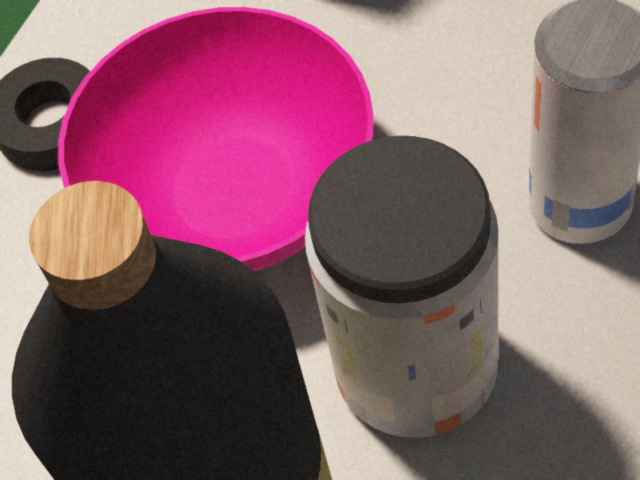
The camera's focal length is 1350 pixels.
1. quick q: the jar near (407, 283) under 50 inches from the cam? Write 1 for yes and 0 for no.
1
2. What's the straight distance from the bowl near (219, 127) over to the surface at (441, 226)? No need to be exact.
10 inches.
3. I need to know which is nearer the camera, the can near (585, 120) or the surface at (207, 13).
The can near (585, 120).
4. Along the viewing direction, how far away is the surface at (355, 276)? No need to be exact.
21 inches.
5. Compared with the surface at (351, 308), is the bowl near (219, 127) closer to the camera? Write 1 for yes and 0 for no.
0
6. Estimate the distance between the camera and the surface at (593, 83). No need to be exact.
23 inches.
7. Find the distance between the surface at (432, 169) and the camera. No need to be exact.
22 inches.
